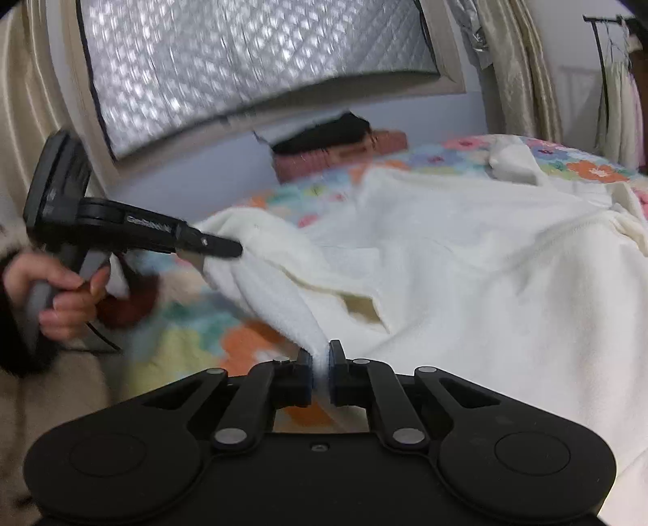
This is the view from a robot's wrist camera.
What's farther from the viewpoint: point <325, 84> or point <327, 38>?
Point <325, 84>.
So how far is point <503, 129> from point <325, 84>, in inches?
Around 36.8 in.
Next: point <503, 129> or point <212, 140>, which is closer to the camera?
Point <212, 140>.
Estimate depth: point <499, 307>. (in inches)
Around 9.0 in.
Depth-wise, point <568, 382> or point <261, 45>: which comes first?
Point <568, 382>.
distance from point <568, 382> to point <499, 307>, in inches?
Around 3.7 in.
